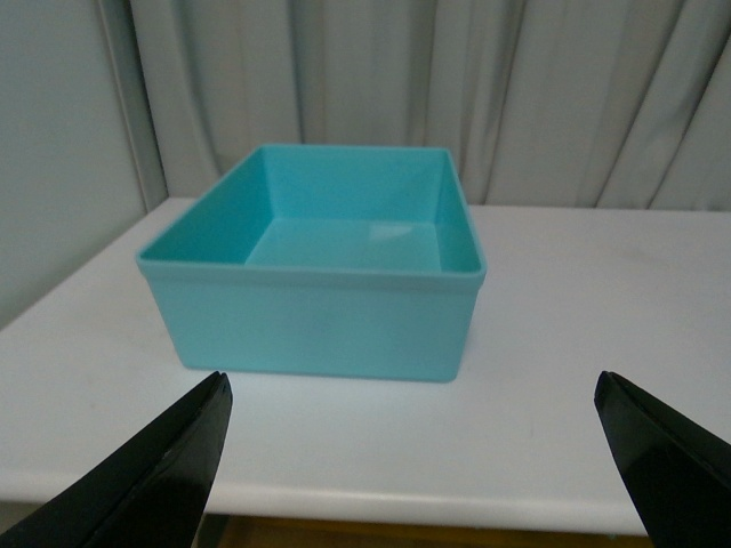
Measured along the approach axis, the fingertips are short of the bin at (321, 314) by 8.0 inches.
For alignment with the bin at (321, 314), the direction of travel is left.
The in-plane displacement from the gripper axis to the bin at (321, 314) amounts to 1.6 inches to the left and 4.8 inches down.
